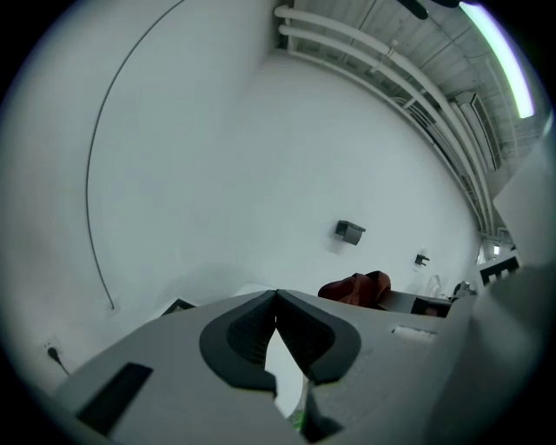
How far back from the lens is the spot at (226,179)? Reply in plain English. Roughly 0.827 m from the viewpoint.
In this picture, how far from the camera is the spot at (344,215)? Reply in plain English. Depth: 0.900 m.
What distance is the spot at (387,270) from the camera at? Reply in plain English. Roughly 0.957 m.
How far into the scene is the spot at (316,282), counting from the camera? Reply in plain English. I'd estimate 0.922 m.
